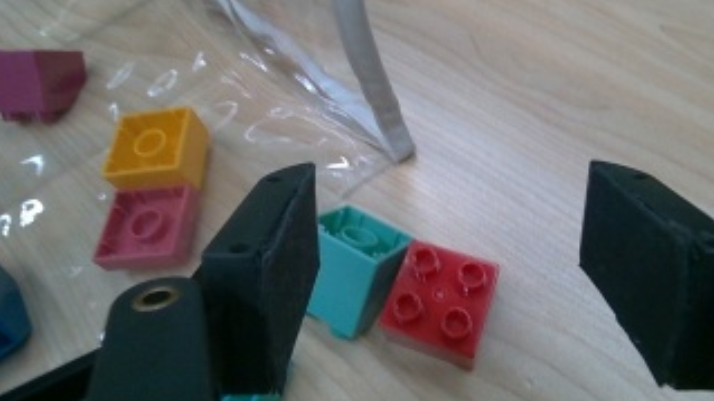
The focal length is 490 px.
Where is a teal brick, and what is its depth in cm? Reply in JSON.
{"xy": [354, 265], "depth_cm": 15.4}
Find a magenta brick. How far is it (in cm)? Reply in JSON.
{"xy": [30, 79], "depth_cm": 22.5}
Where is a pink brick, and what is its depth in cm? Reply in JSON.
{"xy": [146, 227], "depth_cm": 19.3}
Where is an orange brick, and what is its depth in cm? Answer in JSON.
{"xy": [157, 148], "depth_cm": 19.5}
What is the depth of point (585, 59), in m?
0.230
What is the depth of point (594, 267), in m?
0.099
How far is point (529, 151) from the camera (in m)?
0.205
